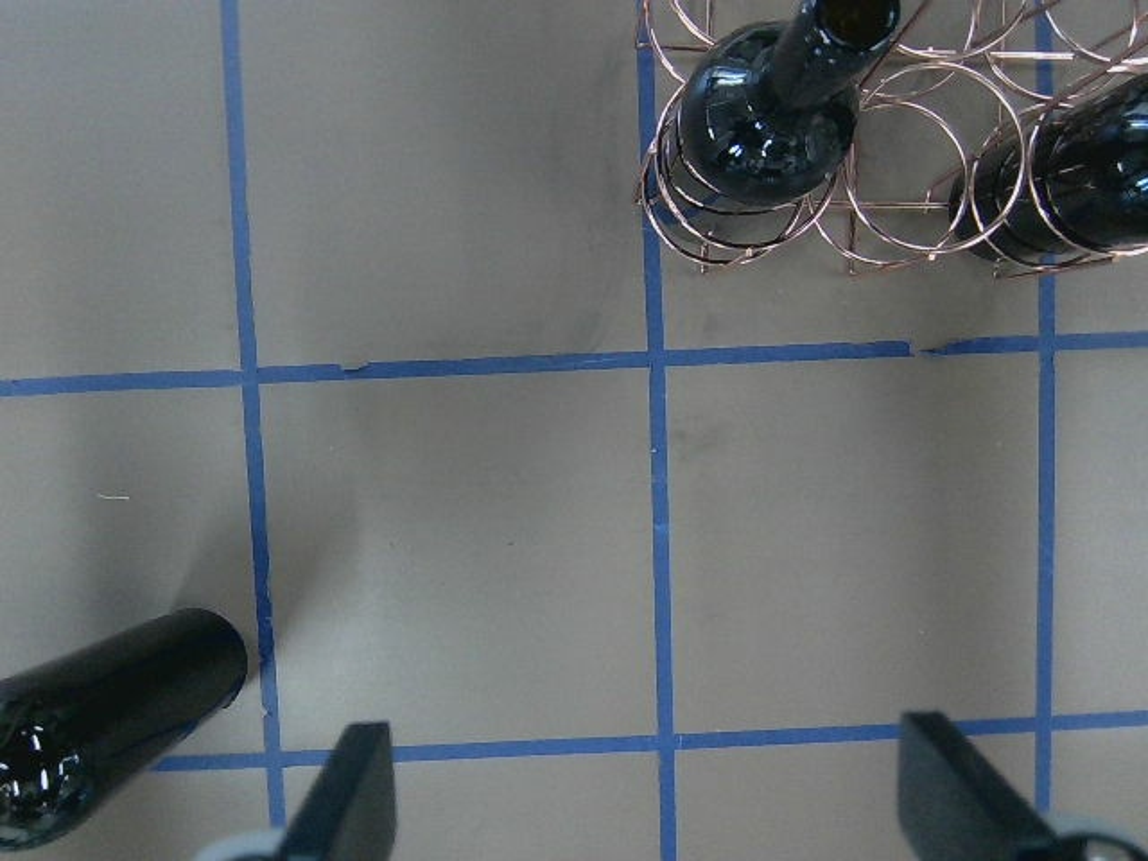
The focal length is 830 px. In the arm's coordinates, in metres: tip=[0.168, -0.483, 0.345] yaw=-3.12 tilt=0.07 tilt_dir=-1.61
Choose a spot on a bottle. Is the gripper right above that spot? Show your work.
Bottle: at (90, 716)
Spot straight below the gripper: (598, 514)
Error right in the image ≈ -0.229 m
Error up in the image ≈ -0.067 m
Image right, in the arm's axes = (cos(yaw), sin(yaw)) = (cos(-3.12), sin(-3.12)) = (-1.000, -0.022)
Image up, in the arm's axes = (-sin(yaw), cos(yaw)) = (0.022, -1.000)
Move = error right × image right + error up × image up = -0.229 × (-1.000, -0.022) + (-0.067) × (0.022, -1.000) = (0.228, 0.072) m
Target = tip + move = (0.168, -0.483) + (0.228, 0.072) = (0.396, -0.411) m
Length of the move = √(0.228² + 0.072²) = 0.239 m
Lined up (within 0.02 m)? 0.239 ≥ 0.02, so no
